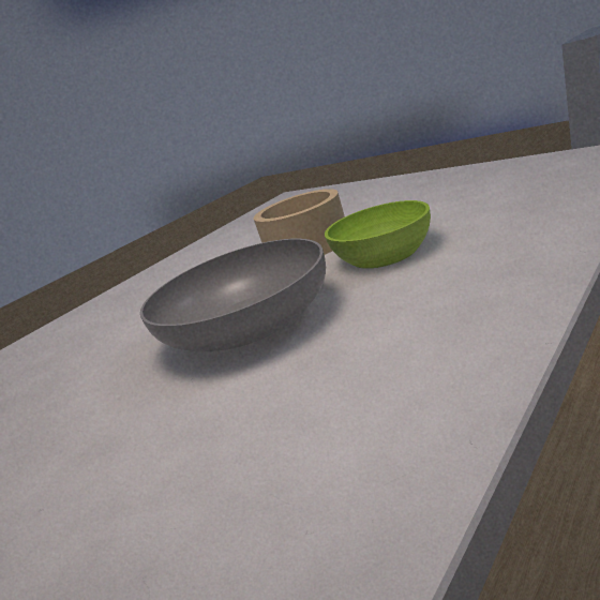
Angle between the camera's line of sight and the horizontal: 22°
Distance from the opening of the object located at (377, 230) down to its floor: 2.8cm
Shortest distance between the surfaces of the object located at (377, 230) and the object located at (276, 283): 2.1cm
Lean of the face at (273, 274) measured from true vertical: 49°
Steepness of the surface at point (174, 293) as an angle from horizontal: 78°
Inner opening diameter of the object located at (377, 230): 8.8cm
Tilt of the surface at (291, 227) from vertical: 0°
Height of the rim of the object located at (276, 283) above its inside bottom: 3.8cm
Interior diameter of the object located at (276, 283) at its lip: 14.3cm
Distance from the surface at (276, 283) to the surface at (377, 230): 11.6cm
